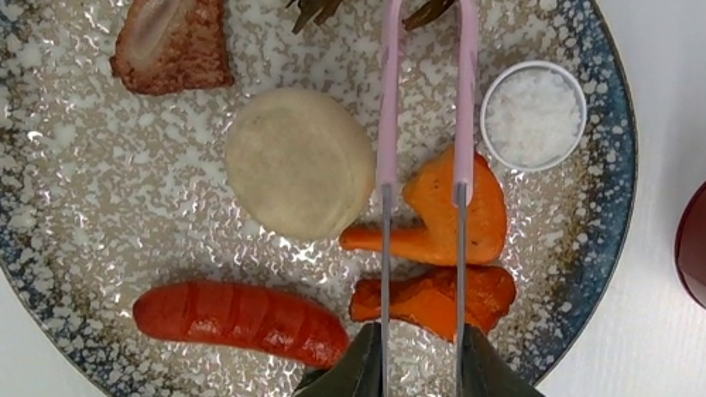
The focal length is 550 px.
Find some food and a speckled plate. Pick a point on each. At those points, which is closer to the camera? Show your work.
Food: at (298, 154), depth ≈ 20.0 cm
Speckled plate: at (110, 204), depth ≈ 23.9 cm
Compare the depths: 20.0 < 23.9
Answer: food
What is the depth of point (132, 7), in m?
0.207
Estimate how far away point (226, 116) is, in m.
0.230
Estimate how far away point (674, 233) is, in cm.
26.6
